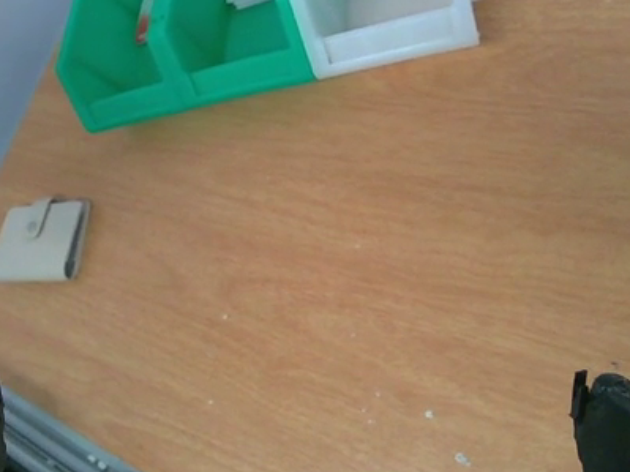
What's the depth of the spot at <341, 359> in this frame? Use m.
0.411 metres.
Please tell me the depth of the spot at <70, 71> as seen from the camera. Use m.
0.537 metres.
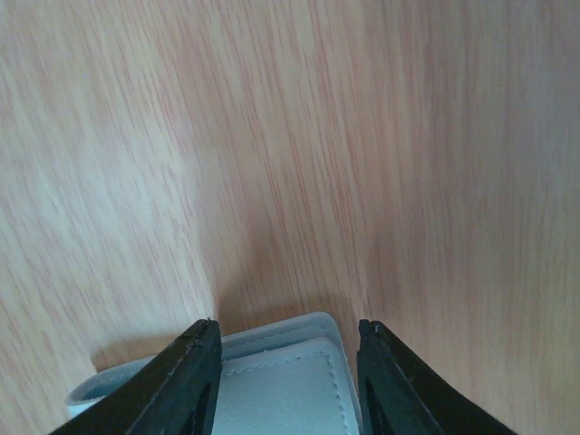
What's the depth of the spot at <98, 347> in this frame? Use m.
0.104 metres.
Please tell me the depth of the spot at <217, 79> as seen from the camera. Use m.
0.088 metres.
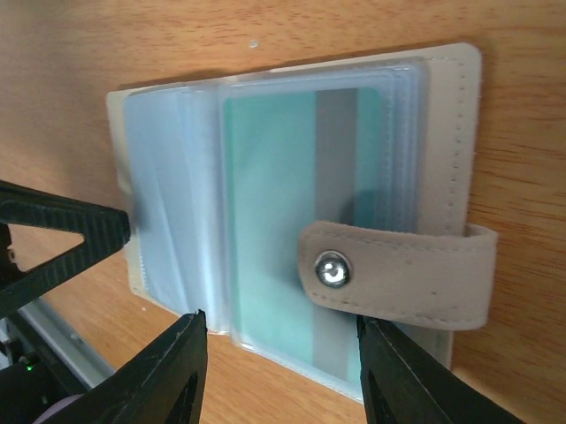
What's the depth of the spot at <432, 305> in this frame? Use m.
0.076 metres.
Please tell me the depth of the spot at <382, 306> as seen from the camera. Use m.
0.081 metres.
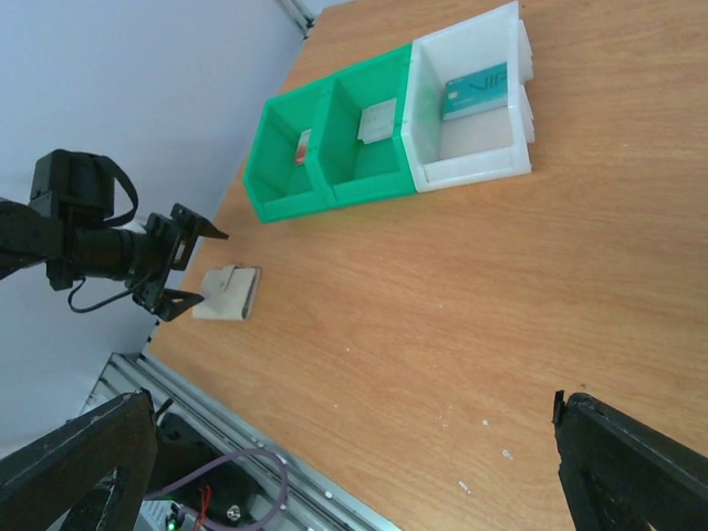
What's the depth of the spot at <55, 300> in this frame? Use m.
0.647 metres.
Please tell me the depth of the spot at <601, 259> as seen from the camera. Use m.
0.375 metres.
